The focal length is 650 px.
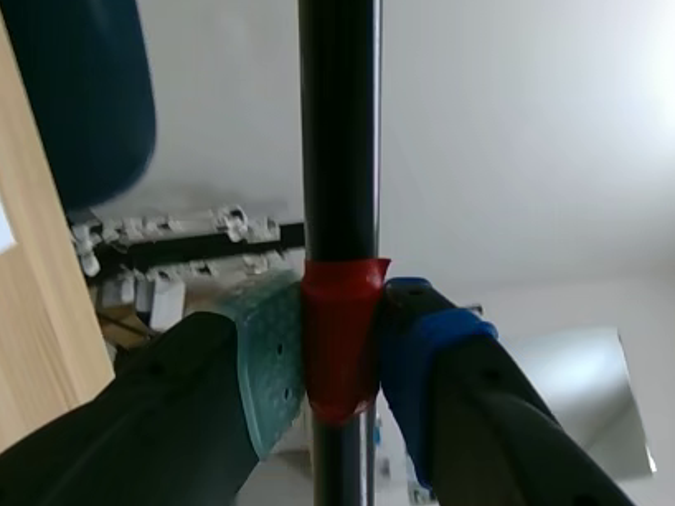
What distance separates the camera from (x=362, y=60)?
0.343ft

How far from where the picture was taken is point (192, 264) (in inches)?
86.63

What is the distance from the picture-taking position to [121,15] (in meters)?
0.67

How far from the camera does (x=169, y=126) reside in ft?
5.94

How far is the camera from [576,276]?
2.68m

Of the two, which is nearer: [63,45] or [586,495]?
[586,495]

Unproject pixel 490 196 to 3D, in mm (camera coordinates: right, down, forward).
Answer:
(520, -190, 2156)

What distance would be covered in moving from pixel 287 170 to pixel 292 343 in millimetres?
1888

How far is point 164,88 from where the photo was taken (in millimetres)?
1695

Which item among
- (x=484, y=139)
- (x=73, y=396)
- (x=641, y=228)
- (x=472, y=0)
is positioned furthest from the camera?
(x=641, y=228)

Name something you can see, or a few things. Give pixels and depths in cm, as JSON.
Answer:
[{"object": "rod", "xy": [339, 83], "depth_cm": 10.5}]

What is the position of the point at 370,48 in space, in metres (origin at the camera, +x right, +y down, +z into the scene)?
(0.005, -0.033, 0.104)

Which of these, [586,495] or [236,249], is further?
[236,249]

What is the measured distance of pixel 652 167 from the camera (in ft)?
6.72

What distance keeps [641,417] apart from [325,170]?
2791mm

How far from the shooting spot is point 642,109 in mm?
1811

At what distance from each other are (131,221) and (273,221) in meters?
0.45

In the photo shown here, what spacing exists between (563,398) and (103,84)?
7.842 ft
